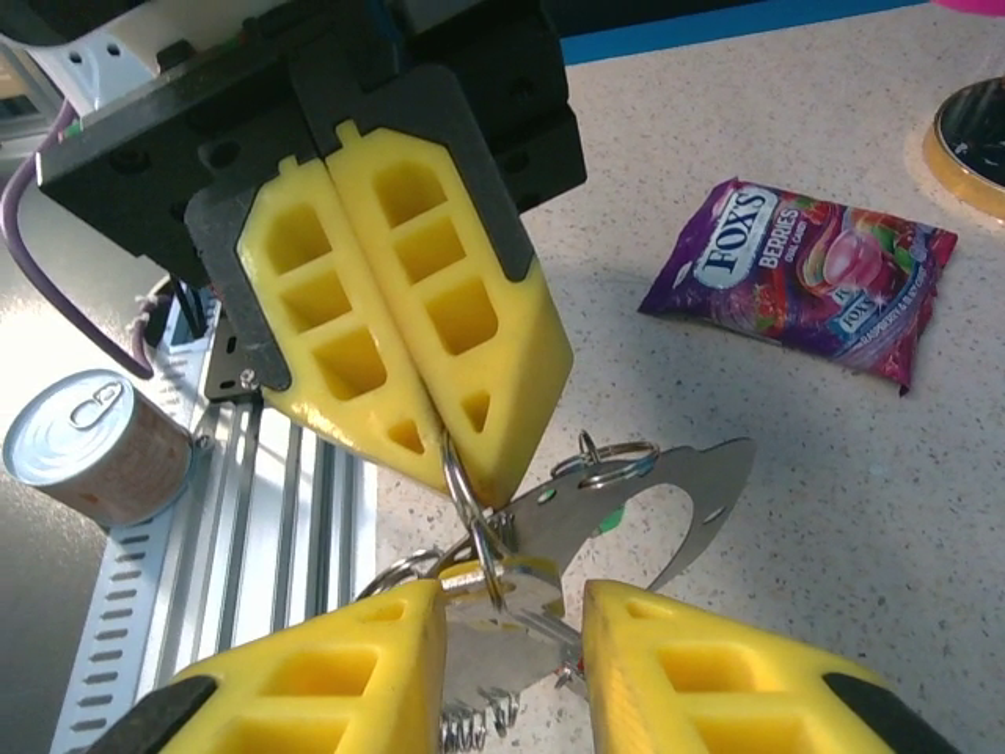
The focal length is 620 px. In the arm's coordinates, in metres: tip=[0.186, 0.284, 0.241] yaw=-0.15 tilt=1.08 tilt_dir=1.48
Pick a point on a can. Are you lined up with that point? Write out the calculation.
Can: pixel (88, 443)
Going straight down, the gripper lands at: (562, 746)
Offset right in the picture ≈ -0.245 m
Offset up in the picture ≈ 0.137 m
Picture right, in the arm's axes = (cos(yaw), sin(yaw)) = (cos(-0.15), sin(-0.15)) = (0.989, -0.149)
Picture up, in the arm's axes = (-sin(yaw), cos(yaw)) = (0.149, 0.989)
Move = offset right × picture right + offset up × picture up = -0.245 × (0.989, -0.149) + 0.137 × (0.149, 0.989) = (-0.222, 0.172) m
New position = tip + move = (0.186, 0.284) + (-0.222, 0.172) = (-0.036, 0.456) m
Distance to move = √((-0.222)² + 0.172²) = 0.281 m
Lined up (within 0.02 m)? 0.281 ≥ 0.02, so no
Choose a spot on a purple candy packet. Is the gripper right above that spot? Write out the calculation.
Purple candy packet: pixel (825, 278)
Going straight down, the gripper lands at: (562, 746)
Offset right in the picture ≈ 0.175 m
Offset up in the picture ≈ 0.243 m
Picture right, in the arm's axes = (cos(yaw), sin(yaw)) = (cos(-0.15), sin(-0.15)) = (0.989, -0.149)
Picture up, in the arm's axes = (-sin(yaw), cos(yaw)) = (0.149, 0.989)
Move = offset right × picture right + offset up × picture up = 0.175 × (0.989, -0.149) + 0.243 × (0.149, 0.989) = (0.209, 0.214) m
New position = tip + move = (0.186, 0.284) + (0.209, 0.214) = (0.395, 0.498) m
Distance to move = √(0.209² + 0.214²) = 0.299 m
Lined up (within 0.02 m)? 0.299 ≥ 0.02, so no
